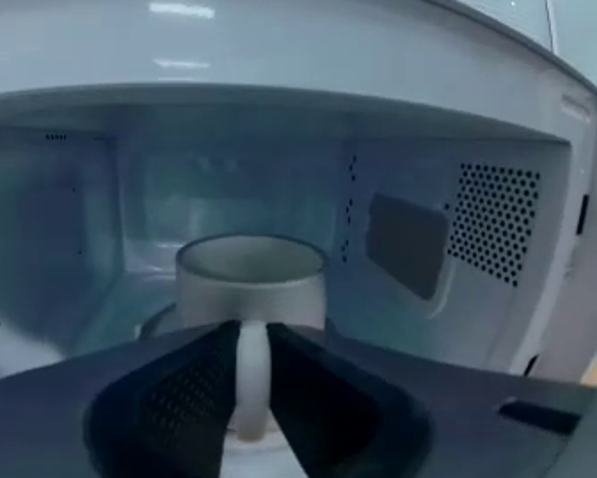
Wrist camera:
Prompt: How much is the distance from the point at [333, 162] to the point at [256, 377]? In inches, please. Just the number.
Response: 11.3

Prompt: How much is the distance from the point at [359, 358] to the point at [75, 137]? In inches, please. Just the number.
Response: 10.2

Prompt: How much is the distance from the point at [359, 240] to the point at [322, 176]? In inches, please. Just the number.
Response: 3.7

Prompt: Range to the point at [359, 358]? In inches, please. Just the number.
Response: 3.3

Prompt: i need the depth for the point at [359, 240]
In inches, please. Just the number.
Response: 12.5

